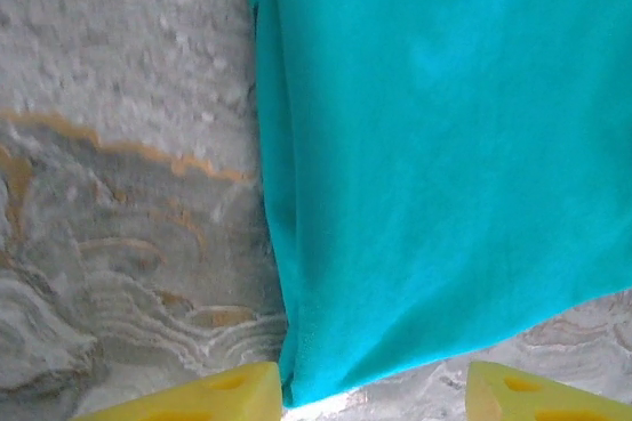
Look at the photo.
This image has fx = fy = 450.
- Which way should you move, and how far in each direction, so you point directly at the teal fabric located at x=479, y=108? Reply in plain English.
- That's 3.3 cm to the right and 4.2 cm up.
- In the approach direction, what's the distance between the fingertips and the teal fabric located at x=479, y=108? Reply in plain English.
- 7.4 cm forward.
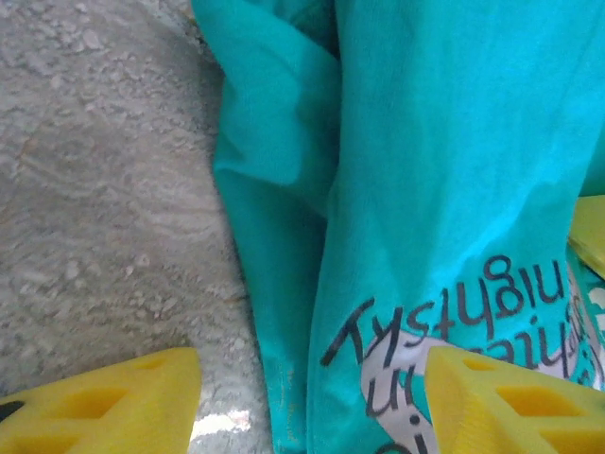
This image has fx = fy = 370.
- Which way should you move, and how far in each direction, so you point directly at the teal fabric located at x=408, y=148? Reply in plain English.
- That's 2.3 cm to the right and 5.0 cm up.
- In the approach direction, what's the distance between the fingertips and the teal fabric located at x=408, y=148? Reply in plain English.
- 2.0 cm forward.
